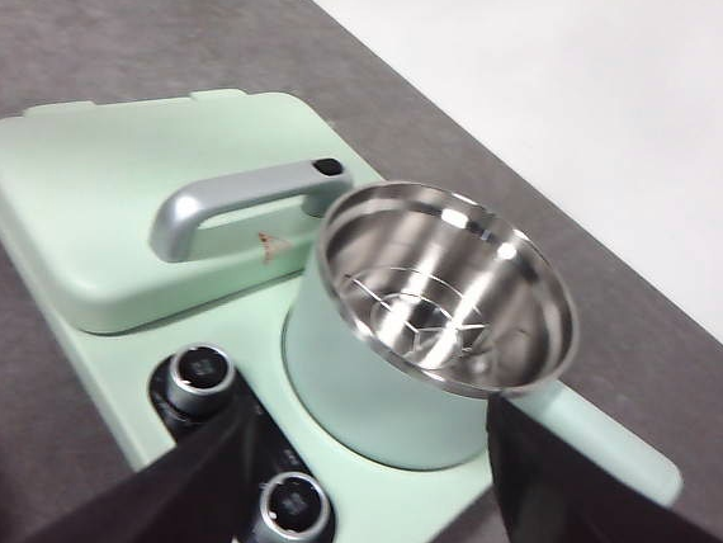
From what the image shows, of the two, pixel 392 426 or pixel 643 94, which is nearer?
pixel 392 426

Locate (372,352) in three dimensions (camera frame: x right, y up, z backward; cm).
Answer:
(0.5, -3.9, -27.2)

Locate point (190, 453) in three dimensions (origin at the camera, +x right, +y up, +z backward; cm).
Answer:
(-2.8, -3.0, -9.5)

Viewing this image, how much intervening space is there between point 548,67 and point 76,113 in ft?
1.682

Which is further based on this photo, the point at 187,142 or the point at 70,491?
the point at 187,142

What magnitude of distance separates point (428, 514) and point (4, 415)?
0.243 meters

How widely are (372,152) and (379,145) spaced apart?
0.022 m

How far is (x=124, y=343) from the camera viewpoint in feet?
1.045

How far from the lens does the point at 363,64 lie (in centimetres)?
79.3

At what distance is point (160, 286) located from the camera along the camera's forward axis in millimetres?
318

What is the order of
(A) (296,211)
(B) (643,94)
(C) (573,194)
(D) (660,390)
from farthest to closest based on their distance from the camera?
(C) (573,194), (B) (643,94), (D) (660,390), (A) (296,211)

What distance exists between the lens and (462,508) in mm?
318

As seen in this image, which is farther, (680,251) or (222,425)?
(680,251)

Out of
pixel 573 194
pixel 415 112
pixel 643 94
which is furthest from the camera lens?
pixel 415 112

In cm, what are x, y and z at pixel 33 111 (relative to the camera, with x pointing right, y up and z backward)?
(-21.5, 10.5, -38.1)

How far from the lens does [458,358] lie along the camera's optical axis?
361 mm

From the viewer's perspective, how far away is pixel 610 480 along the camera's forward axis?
0.279ft

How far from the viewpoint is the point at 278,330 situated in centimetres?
35.9

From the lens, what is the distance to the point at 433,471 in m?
0.326

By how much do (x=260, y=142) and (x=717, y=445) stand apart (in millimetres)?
466

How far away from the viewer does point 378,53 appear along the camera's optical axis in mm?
832

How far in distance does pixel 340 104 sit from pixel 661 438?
492 mm

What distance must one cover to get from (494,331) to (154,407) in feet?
0.667
